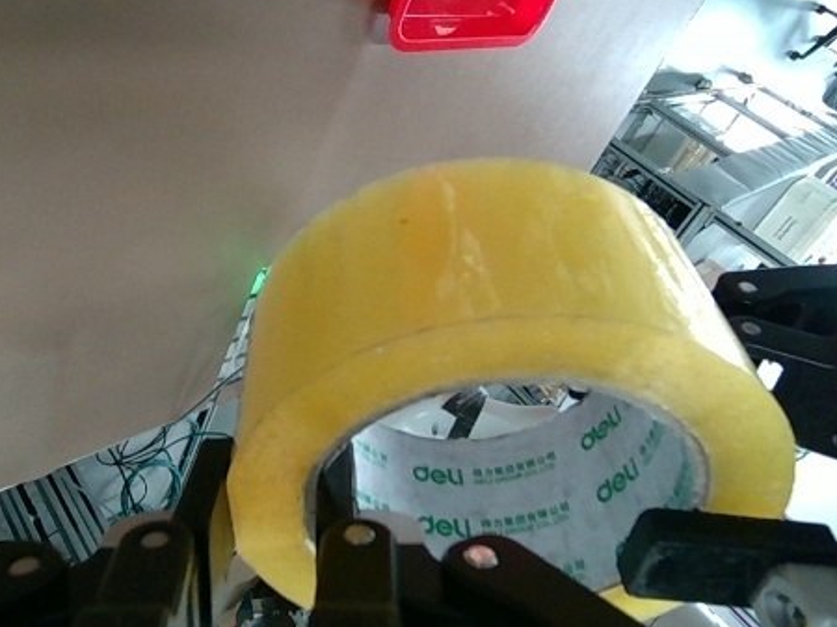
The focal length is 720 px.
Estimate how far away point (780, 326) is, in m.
0.28
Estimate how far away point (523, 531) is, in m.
0.18
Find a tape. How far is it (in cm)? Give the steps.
Position in the image: (462, 274)
Edge pixels: (246, 377), (768, 395)
Apparent size = √((768 − 246)² + (395 − 377)²) = 522 px
True size ≈ 8.9 cm
Depth = focal length × true size ÷ apparent size = 720 × 8.9 ÷ 522 = 12.3 cm
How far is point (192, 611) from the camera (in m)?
0.12
